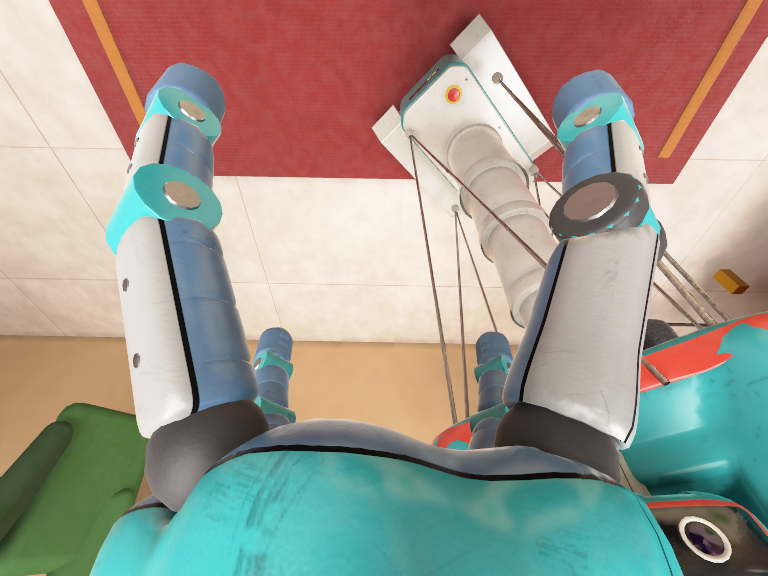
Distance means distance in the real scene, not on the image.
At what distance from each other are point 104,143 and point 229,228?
53.1 centimetres

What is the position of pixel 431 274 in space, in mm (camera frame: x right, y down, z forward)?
(90, -25, 622)

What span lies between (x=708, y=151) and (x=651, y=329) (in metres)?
0.73

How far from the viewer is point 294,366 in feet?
6.44

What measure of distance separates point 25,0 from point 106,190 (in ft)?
2.05

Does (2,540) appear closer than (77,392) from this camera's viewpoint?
Yes

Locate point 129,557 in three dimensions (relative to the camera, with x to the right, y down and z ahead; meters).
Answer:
(-0.032, 0.034, 0.041)

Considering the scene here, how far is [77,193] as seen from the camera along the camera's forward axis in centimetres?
143.1

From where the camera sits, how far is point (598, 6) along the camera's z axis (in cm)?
98.0

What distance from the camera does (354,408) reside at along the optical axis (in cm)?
177.4

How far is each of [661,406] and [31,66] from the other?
1.86 metres

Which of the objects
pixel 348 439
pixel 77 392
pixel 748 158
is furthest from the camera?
pixel 77 392

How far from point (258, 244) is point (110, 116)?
0.69 m

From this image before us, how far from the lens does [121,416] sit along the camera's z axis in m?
1.31

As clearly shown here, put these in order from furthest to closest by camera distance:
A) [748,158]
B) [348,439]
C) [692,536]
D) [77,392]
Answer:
[77,392], [748,158], [692,536], [348,439]

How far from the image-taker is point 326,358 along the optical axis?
79.01 inches

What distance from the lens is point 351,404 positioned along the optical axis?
1.79 meters

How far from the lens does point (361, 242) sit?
1.58 meters

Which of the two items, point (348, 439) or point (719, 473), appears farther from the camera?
point (719, 473)

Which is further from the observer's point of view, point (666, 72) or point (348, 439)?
point (666, 72)

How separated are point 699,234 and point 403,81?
1.52 meters

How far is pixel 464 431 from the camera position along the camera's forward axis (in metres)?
0.40

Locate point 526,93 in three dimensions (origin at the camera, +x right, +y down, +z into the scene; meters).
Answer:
(0.447, -0.610, 1.035)
